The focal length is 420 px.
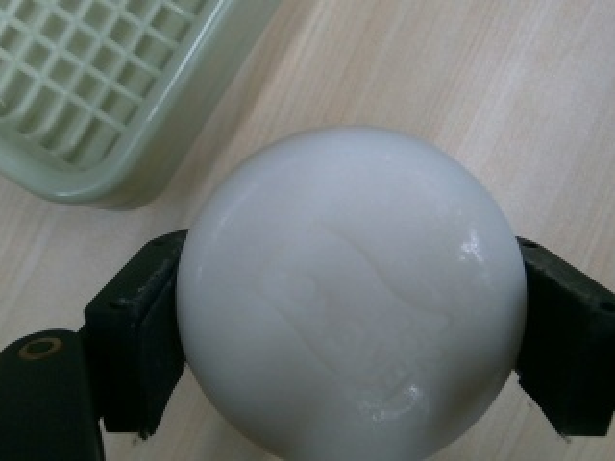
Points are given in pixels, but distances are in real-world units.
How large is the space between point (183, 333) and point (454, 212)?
5.3cm

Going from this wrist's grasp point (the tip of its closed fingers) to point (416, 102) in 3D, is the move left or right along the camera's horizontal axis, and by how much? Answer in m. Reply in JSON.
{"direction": "right", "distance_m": 0.029}

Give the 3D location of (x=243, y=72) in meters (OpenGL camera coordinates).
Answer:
(-0.022, 0.054, -0.141)

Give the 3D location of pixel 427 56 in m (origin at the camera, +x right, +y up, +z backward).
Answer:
(0.041, 0.060, -0.144)

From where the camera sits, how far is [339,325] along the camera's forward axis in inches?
2.81

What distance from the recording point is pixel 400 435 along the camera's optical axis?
0.236 feet

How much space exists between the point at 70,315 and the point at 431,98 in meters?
0.147

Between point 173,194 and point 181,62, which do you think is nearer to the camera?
point 181,62

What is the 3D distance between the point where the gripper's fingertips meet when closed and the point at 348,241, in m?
0.043

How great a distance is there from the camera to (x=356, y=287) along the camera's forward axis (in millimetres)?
71

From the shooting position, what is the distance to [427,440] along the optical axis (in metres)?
0.073

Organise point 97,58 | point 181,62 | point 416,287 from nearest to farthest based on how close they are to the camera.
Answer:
1. point 416,287
2. point 181,62
3. point 97,58

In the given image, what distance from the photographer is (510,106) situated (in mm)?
146

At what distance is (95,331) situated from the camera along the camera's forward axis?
66 millimetres

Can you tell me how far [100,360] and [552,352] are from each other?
78mm

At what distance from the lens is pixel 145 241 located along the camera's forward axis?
0.143 m

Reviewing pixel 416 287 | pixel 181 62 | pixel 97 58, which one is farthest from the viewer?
pixel 97 58

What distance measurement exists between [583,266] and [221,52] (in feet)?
0.470

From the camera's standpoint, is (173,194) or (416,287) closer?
(416,287)

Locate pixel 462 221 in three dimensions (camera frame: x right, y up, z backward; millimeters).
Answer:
(27, 1, -72)

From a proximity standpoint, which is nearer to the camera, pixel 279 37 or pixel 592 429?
pixel 592 429

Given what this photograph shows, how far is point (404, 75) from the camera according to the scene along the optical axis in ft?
0.471

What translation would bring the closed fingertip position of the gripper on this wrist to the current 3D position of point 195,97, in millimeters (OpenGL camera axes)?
(-40, 46, -4)

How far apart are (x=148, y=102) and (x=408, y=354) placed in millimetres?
89

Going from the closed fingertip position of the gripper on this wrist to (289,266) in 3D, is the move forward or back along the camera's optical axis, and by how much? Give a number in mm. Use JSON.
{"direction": "back", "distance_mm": 43}

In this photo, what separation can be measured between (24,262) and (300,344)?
0.119 metres

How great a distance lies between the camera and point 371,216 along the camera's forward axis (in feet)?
0.232
